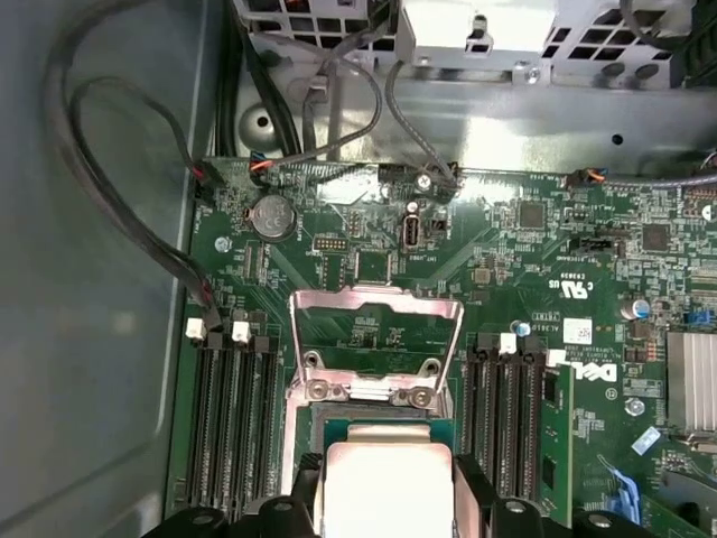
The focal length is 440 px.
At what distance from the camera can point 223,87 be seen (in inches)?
9.38

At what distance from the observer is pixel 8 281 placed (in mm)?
110

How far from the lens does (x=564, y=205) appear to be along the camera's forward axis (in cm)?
21.1

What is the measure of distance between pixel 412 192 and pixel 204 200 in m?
0.099

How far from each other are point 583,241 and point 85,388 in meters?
0.206

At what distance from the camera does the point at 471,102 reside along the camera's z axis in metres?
0.233

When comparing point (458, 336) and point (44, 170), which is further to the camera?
point (458, 336)

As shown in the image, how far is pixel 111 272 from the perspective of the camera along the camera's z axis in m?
0.155

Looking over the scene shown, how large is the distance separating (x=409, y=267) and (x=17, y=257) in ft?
0.486

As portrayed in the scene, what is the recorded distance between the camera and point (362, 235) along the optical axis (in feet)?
0.696

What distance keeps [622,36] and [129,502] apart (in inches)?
11.71

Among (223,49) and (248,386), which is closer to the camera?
(248,386)

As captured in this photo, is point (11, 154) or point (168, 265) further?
point (168, 265)

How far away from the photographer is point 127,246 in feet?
0.537

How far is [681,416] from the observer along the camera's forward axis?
193 mm

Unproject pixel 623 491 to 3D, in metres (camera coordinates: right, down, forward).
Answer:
(0.112, 0.092, 0.185)

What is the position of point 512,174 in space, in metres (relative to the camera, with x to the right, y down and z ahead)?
(0.074, -0.048, 0.213)
